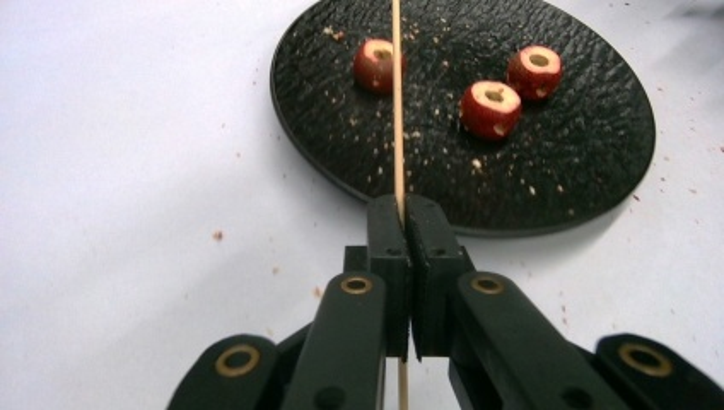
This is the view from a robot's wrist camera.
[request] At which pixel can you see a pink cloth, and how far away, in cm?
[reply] pink cloth not found
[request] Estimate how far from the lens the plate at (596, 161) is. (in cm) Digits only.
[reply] 18.5
